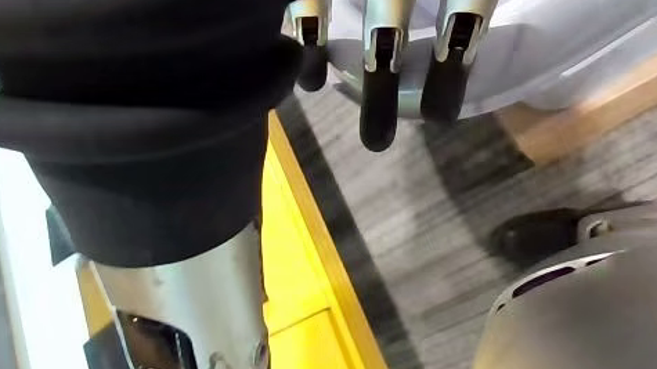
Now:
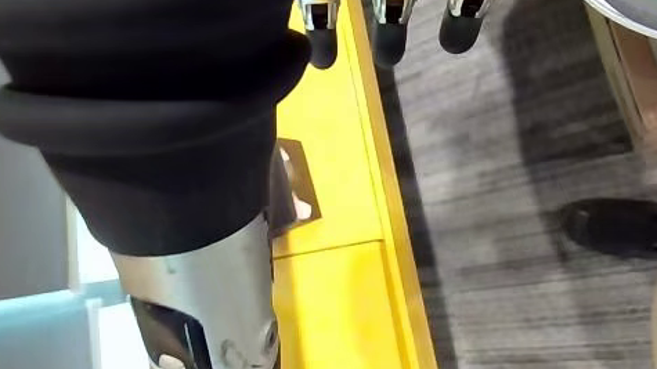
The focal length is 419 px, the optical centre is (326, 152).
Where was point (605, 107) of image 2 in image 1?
[499, 132]
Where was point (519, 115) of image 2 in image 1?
[433, 154]
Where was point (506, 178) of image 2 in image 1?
[439, 214]
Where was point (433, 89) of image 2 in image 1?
[356, 146]
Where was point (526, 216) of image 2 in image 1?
[464, 246]
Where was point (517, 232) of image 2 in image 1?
[461, 264]
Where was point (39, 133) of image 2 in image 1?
on the gripper
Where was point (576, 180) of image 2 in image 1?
[496, 202]
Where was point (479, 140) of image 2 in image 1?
[406, 184]
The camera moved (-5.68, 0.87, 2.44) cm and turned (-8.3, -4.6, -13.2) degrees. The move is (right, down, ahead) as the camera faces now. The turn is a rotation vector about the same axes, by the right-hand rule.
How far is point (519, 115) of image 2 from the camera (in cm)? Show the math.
Match in image 1: (433, 154)
Lens distortion: small
Without the rotation = (433, 154) rotated by (8.3, 4.6, 13.2) degrees = (474, 122)
Parallax in x = 474 - 519 = -45 px
Pixels from centre = 474 - 326 = 148 px
Depth = (focal length * move right - pixels from centre * move ahead) / parallax = (419 * (-5.68) - 148 * 2.44) / (-45) = (-2379.92 - 361.12) / (-45) = -2741.04 / (-45) = 60.9 cm
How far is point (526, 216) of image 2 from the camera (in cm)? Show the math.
Match in image 1: (464, 246)
Lens distortion: small
Without the rotation = (464, 246) rotated by (8.3, 4.6, 13.2) degrees = (479, 219)
Parallax in x = 479 - 526 = -47 px
Pixels from centre = 479 - 326 = 153 px
Depth = (focal length * move right - pixels from centre * move ahead) / parallax = (419 * (-5.68) - 153 * 2.44) / (-47) = (-2379.92 - 373.32) / (-47) = -2753.24 / (-47) = 58.6 cm
